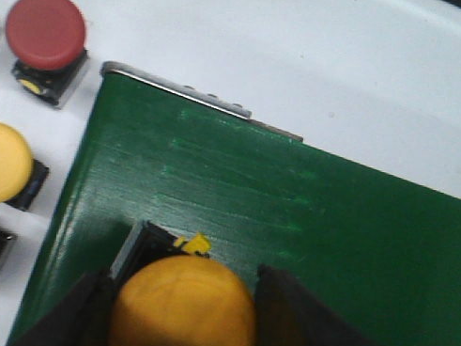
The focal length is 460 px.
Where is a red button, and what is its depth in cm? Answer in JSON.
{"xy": [44, 23], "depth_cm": 22.3}
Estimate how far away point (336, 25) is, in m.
0.34
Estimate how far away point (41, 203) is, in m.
0.29
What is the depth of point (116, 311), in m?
0.12
